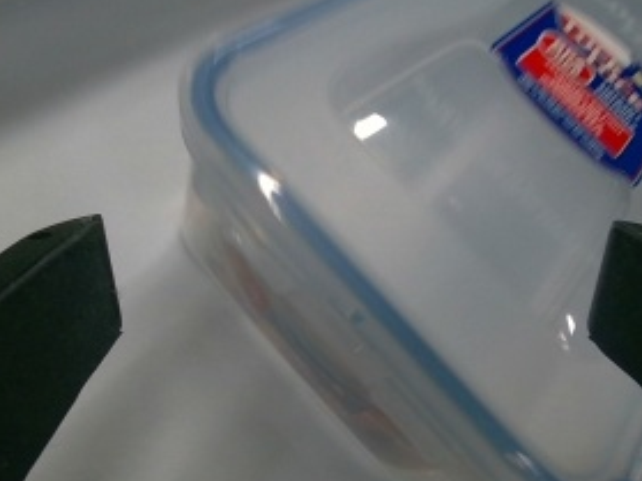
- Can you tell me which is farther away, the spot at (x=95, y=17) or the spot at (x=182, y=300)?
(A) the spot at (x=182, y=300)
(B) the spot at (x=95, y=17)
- B
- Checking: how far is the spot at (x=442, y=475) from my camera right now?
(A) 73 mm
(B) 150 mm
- B
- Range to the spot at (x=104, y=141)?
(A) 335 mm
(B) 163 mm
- B
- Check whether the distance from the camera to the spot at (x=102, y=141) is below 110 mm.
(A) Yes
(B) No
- B
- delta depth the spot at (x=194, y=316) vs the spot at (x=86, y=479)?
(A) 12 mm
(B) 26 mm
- B
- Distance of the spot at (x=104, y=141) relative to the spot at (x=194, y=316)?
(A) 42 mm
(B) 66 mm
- B
